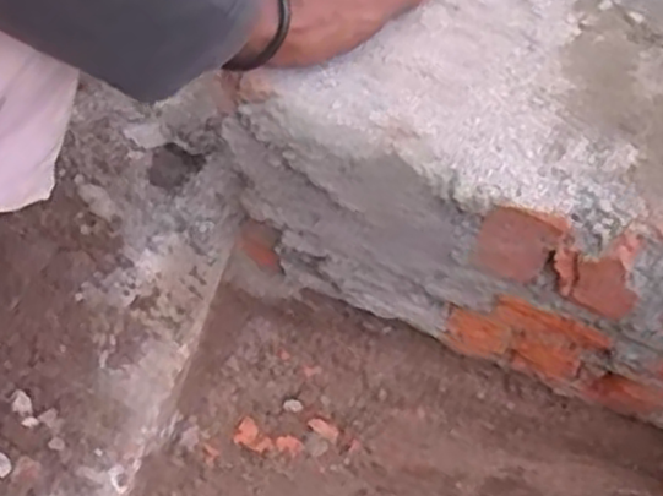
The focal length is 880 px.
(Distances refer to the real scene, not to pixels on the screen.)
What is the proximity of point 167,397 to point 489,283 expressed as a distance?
242 millimetres

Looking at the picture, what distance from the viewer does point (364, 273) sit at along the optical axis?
0.592 metres

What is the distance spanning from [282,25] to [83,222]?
256mm

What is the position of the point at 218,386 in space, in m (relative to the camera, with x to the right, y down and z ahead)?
(-0.093, 0.114, 0.719)

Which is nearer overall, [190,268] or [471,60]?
[471,60]

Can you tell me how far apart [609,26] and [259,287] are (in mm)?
325

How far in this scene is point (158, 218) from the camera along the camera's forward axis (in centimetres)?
66.0

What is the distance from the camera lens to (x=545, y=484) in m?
0.672

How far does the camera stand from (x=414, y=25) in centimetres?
51.1

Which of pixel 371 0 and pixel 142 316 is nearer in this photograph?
pixel 371 0

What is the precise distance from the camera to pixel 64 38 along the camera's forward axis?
1.350 feet

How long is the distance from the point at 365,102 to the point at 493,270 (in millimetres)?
126

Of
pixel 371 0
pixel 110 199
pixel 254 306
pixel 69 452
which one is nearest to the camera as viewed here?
pixel 371 0

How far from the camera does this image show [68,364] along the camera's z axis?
608 mm

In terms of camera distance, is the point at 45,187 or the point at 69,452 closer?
the point at 45,187

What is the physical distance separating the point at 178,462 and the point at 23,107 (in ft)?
1.076

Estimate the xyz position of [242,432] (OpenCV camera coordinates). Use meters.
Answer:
(-0.072, 0.148, 0.698)

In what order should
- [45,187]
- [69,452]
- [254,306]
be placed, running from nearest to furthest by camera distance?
1. [45,187]
2. [69,452]
3. [254,306]

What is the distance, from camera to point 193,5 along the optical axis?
41.9 cm

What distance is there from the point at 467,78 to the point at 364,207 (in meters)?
0.092

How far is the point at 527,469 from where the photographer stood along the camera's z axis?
678 mm

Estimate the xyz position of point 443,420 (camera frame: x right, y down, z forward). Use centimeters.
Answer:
(8.8, 13.7, 69.8)

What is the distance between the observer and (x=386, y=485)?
2.240 feet
